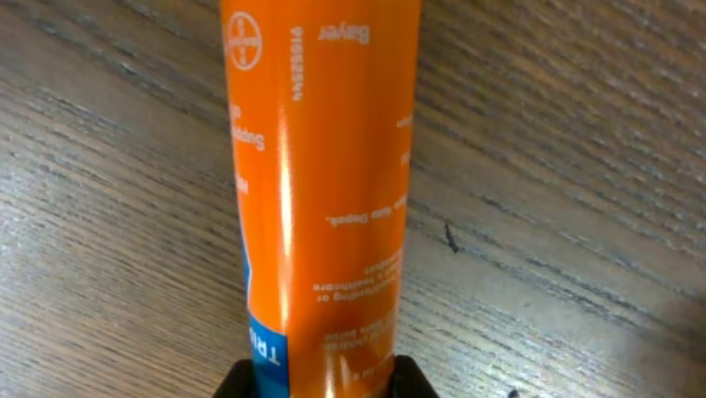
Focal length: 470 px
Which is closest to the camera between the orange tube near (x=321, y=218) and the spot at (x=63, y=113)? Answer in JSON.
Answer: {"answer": "orange tube near (x=321, y=218)"}
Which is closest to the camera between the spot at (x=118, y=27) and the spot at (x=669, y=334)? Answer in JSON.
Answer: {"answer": "spot at (x=118, y=27)"}
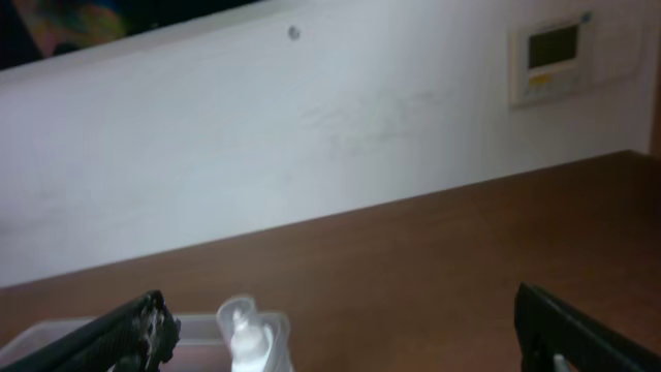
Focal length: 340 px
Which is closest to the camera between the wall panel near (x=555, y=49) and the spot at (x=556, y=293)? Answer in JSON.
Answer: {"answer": "spot at (x=556, y=293)"}
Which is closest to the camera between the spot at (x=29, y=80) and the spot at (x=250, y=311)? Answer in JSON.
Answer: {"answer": "spot at (x=250, y=311)"}
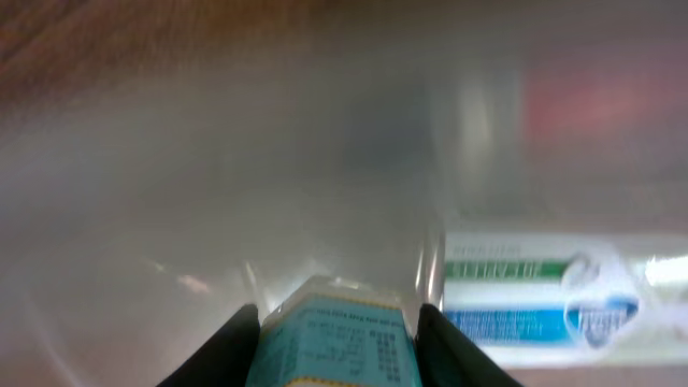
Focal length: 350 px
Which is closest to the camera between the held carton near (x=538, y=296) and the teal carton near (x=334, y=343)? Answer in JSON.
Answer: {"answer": "teal carton"}
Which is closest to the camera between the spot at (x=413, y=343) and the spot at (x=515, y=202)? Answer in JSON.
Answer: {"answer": "spot at (x=413, y=343)"}
